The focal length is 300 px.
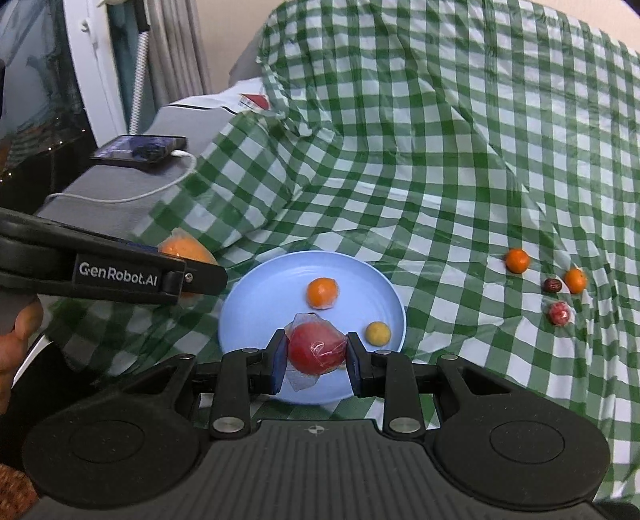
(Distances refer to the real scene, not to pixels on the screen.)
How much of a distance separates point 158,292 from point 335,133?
56.0 centimetres

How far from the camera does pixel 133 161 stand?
0.312 metres

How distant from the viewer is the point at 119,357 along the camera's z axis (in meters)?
0.258

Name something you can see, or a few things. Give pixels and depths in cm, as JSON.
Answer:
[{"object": "dark date", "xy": [552, 285], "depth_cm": 32.3}, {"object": "wrapped red fruit", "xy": [559, 313], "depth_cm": 28.4}, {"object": "small yellow fruit", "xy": [378, 332], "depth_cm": 29.5}]

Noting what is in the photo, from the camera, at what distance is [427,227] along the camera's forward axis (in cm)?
43.8

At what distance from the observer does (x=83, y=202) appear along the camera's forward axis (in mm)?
268

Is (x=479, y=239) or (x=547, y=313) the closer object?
(x=547, y=313)

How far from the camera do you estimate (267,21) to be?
0.532m

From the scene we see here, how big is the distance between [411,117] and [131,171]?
0.472 m

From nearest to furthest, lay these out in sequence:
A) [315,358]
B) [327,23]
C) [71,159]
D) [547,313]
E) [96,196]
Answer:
[315,358]
[96,196]
[547,313]
[327,23]
[71,159]

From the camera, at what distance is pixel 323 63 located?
51.7 cm

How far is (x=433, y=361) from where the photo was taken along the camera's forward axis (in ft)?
0.926

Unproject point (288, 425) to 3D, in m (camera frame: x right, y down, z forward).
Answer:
(-0.006, 0.034, 0.058)

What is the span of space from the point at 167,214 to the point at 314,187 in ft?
0.914

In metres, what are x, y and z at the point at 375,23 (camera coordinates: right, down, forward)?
(0.116, -0.497, 0.451)

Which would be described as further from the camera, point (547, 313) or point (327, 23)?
point (327, 23)

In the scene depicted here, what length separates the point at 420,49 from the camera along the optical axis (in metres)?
0.435

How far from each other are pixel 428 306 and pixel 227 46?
3.215 feet
